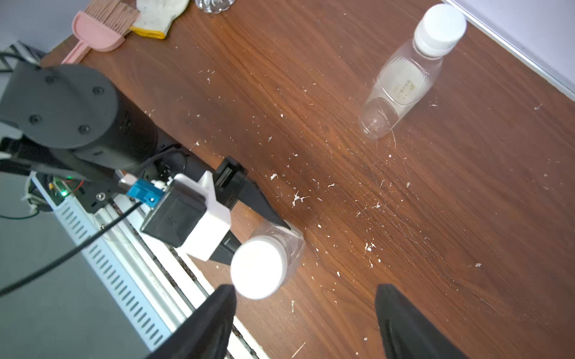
**Question:** Does the robot need to move its hand up or down, as its camera sees things, to point at the plain bottle @ (408, 75)?
**Answer:** Up

**Question:** You're trying to reach the white cap @ (440, 30). Move left or right?
**Answer:** Right

**Question:** For the plain bottle @ (408, 75), what's the left/right correction for the gripper?
**Answer:** 0.126 m to the right

**Question:** Would the hand remain short of the plain bottle @ (408, 75) following a 0.11 m forward move along its axis? (Y/N)
**Answer:** Y

**Question:** Checking: how far is the white cap @ (440, 30) from my camera right now?
**Answer:** 0.192 m

